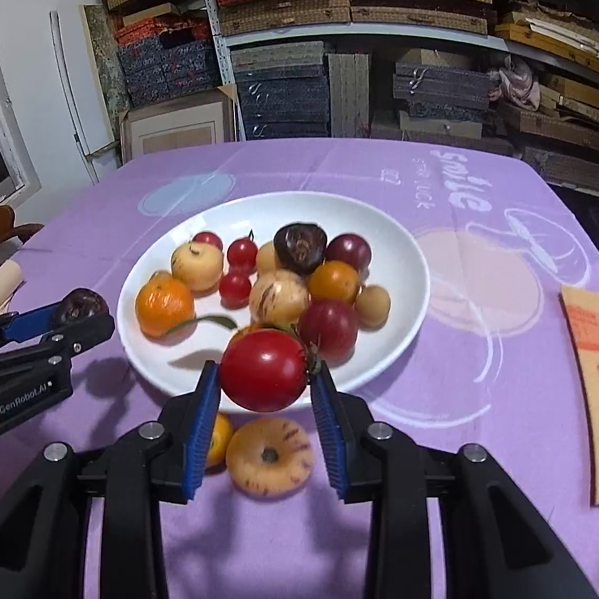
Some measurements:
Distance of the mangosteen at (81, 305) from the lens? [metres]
Approximately 0.190 metres.
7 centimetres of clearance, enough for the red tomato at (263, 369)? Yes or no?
Yes.
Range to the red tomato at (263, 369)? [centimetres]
Approximately 10.7 centimetres.
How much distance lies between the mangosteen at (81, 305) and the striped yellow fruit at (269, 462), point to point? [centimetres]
Approximately 15.3 centimetres.
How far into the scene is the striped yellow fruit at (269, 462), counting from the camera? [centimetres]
Approximately 14.9 centimetres.
